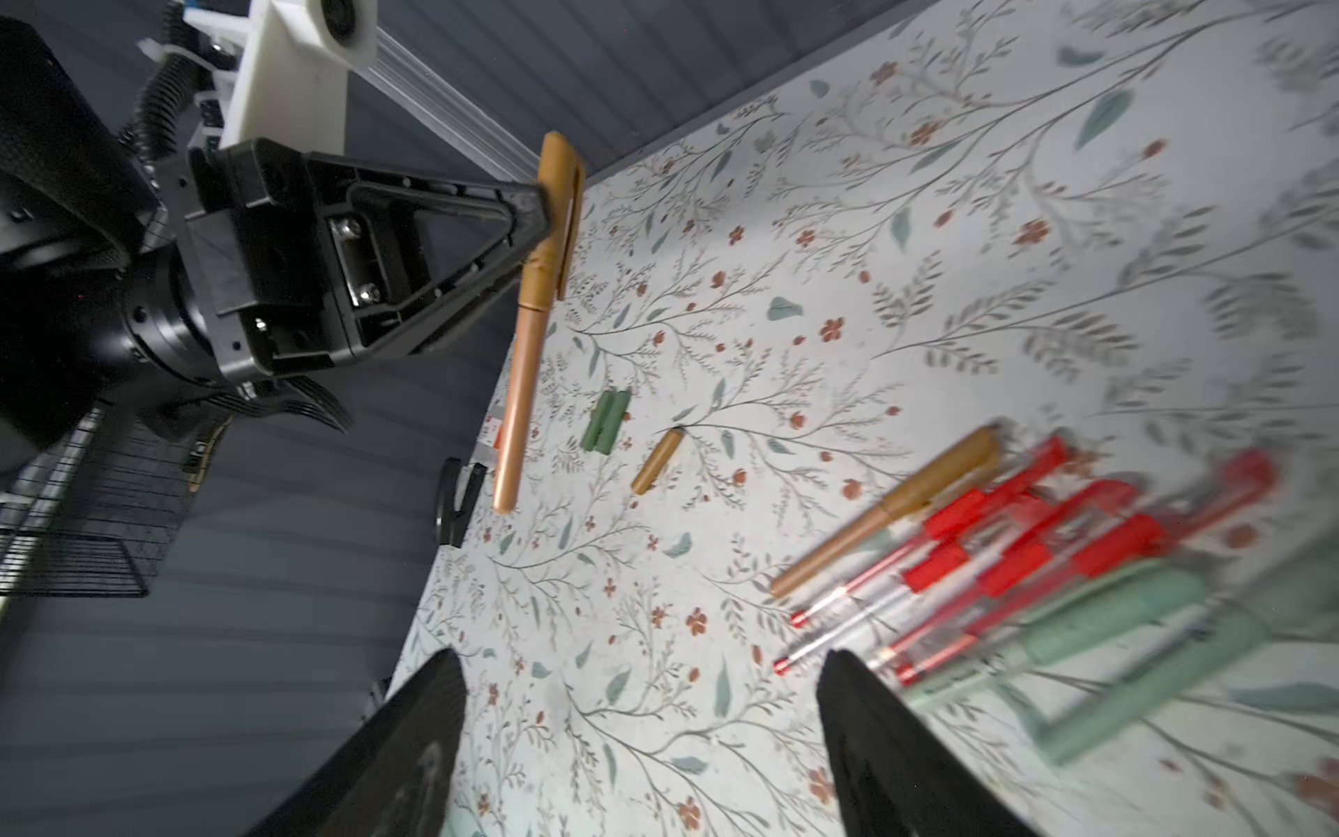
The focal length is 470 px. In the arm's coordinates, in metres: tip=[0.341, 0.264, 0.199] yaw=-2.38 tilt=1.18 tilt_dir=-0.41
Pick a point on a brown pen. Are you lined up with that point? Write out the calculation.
Brown pen: at (560, 164)
Going straight down, the gripper lands at: (931, 705)
Offset right in the image ≈ -0.011 m
Offset up in the image ≈ 0.138 m
Image right, in the arm's axes = (cos(yaw), sin(yaw)) = (cos(-2.38), sin(-2.38)) = (-0.724, -0.690)
Image up, in the arm's axes = (-sin(yaw), cos(yaw)) = (0.690, -0.724)
Move = offset right * image right + offset up * image up = -0.011 * (-0.724, -0.690) + 0.138 * (0.690, -0.724) = (0.103, -0.092) m
New position = tip + move = (0.341, 0.264) + (0.103, -0.092) = (0.444, 0.172) m
Distance to move = sqrt(0.103^2 + (-0.092)^2) = 0.138 m
Lined up (within 0.02 m)? 0.138 >= 0.02, so no
